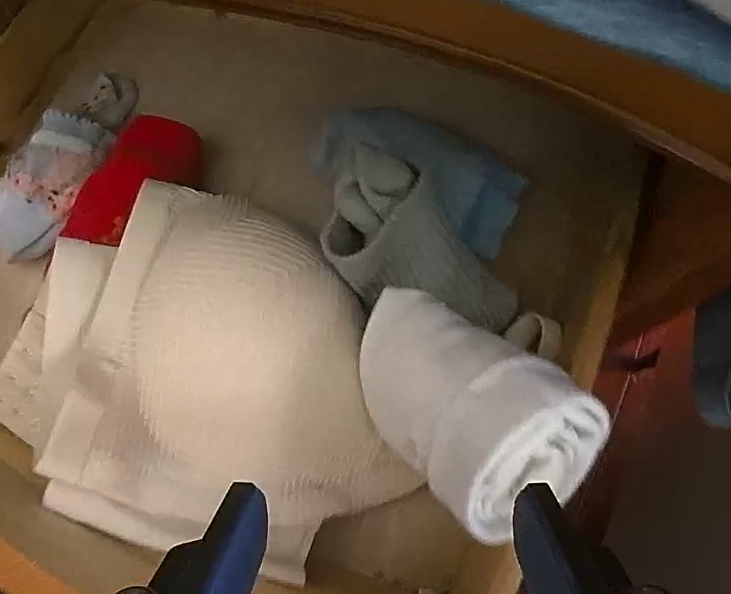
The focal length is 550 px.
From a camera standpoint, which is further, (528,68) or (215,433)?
(215,433)

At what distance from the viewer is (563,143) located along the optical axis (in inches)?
10.86

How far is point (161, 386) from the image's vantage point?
0.18 meters

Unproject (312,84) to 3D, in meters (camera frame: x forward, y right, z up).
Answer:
(0.292, -0.030, 0.121)

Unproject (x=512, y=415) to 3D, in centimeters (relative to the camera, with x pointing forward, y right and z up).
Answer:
(14.1, 4.0, -3.2)

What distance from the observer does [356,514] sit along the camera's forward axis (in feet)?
0.74

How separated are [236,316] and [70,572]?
0.341ft

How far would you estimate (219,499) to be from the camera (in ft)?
0.58

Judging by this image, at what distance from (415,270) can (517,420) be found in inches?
3.09

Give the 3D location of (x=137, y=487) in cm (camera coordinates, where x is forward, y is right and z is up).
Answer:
(16.7, -7.9, -6.3)

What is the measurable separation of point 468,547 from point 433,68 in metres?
0.25

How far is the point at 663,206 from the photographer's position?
18.9cm

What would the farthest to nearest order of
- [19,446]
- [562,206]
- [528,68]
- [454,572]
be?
[562,206] > [454,572] > [19,446] > [528,68]

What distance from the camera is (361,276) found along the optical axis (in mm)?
202

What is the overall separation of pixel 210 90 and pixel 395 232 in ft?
0.56

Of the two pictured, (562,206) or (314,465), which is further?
(562,206)

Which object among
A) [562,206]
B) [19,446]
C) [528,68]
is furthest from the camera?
[562,206]

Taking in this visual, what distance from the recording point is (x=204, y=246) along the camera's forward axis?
20.2cm

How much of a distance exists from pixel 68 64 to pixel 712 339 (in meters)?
0.39

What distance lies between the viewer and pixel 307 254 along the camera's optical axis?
205 millimetres

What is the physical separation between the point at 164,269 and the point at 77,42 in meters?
0.22

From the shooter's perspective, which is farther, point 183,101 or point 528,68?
point 183,101

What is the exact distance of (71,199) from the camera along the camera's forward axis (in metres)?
0.26
